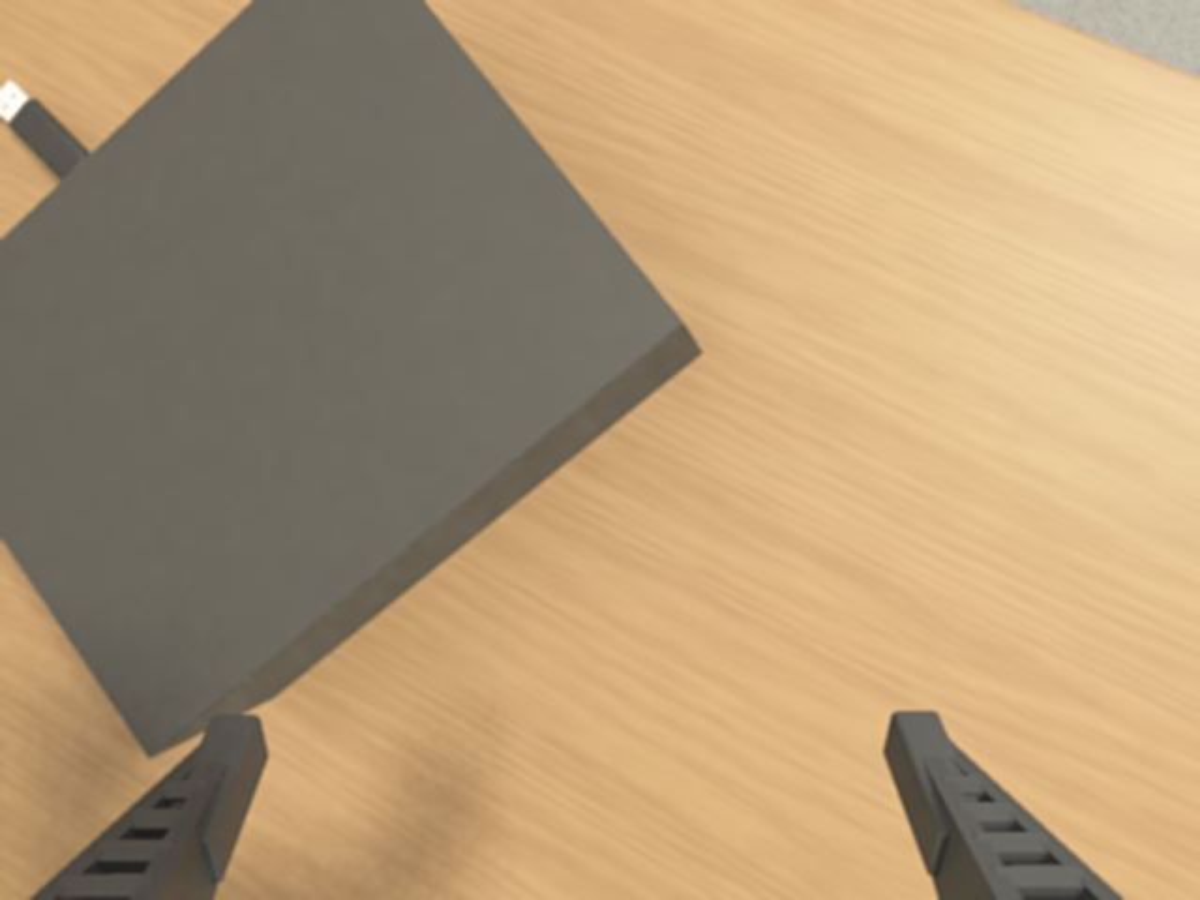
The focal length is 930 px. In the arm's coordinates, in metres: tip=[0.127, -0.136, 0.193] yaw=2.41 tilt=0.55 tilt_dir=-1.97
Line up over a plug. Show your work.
Plug: pixel (42, 130)
Going straight down, the gripper lands at: (690, 569)
Gap right in the picture ~ -0.248 m
Gap up in the picture ~ 0.166 m
Picture right, in the arm's axes = (cos(yaw), sin(yaw)) = (cos(2.41), sin(2.41)) = (-0.744, 0.668)
Picture up, in the arm's axes = (-sin(yaw), cos(yaw)) = (-0.668, -0.744)
Move = gap right * picture right + gap up * picture up = -0.248 * (-0.744, 0.668) + 0.166 * (-0.668, -0.744) = (0.074, -0.289) m
New position = tip + move = (0.127, -0.136) + (0.074, -0.289) = (0.201, -0.425) m
Length of the move = sqrt(0.074**2 + (-0.289)**2) = 0.298 m
Lined up already (within 0.02 m)? 0.298 >= 0.02, so no
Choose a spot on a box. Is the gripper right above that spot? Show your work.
Box: pixel (297, 353)
Going straight down, the gripper lands at: (690, 569)
Gap right in the picture ~ -0.107 m
Gap up in the picture ~ 0.069 m
Picture right, in the arm's axes = (cos(yaw), sin(yaw)) = (cos(2.41), sin(2.41)) = (-0.744, 0.668)
Picture up, in the arm's axes = (-sin(yaw), cos(yaw)) = (-0.668, -0.744)
Move = gap right * picture right + gap up * picture up = -0.107 * (-0.744, 0.668) + 0.069 * (-0.668, -0.744) = (0.034, -0.123) m
New position = tip + move = (0.127, -0.136) + (0.034, -0.123) = (0.161, -0.259) m
Length of the move = sqrt(0.034**2 + (-0.123)**2) = 0.128 m
Lined up (within 0.02 m)? 0.128 >= 0.02, so no
